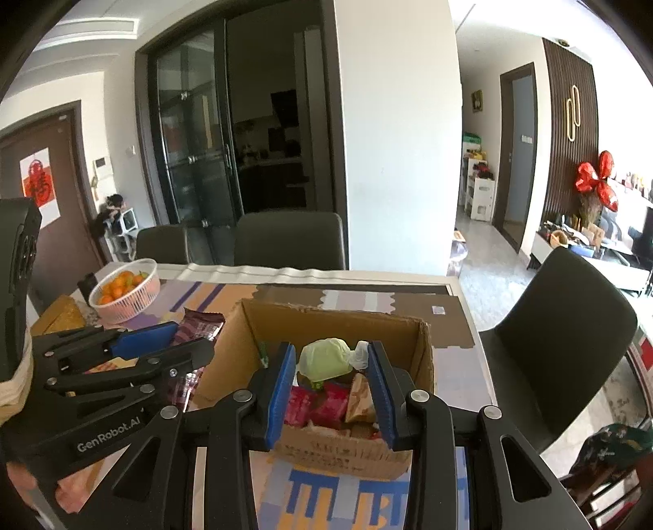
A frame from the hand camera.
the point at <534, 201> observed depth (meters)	1.7
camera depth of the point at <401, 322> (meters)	0.3
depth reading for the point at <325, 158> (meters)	1.3
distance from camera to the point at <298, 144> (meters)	3.2
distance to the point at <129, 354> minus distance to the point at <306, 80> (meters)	-1.0
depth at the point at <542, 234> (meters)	1.6
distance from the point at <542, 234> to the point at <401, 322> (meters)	2.3
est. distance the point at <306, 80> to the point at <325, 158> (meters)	0.5
